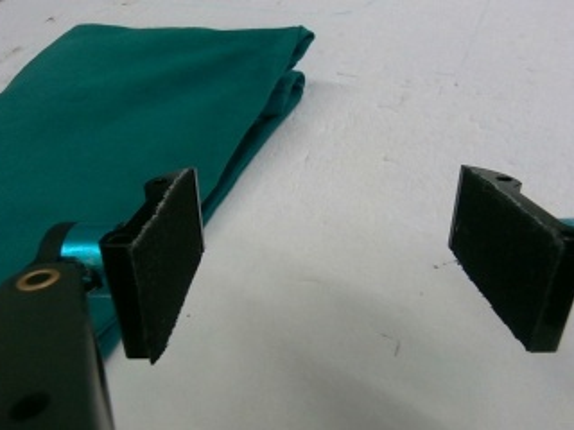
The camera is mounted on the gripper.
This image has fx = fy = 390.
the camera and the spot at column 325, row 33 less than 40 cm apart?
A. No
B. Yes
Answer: B
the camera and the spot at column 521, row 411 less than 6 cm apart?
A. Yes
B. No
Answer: B
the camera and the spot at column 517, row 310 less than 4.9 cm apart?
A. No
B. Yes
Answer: A
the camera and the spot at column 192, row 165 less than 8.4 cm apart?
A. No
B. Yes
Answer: A
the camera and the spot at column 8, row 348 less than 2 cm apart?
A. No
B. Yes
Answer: A
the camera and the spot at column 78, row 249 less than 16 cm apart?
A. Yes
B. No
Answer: A
